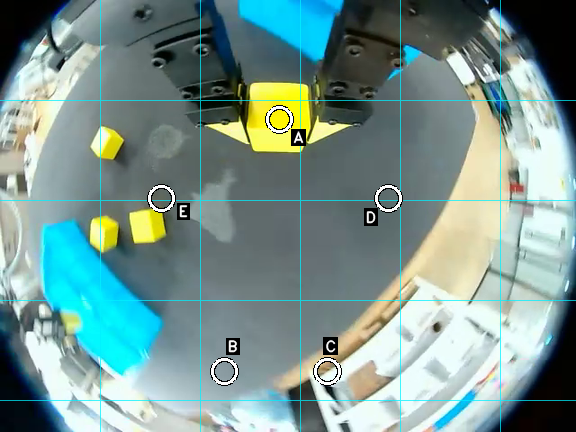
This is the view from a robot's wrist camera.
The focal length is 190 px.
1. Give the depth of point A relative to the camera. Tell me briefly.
I'd estimate 9.1 cm.
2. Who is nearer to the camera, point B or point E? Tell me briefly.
Going with point E.
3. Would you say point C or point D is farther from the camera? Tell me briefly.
It's point C.
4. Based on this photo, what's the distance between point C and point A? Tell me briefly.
Around 180.2 cm, point to point.
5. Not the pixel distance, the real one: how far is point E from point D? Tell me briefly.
I get 27.7 cm.
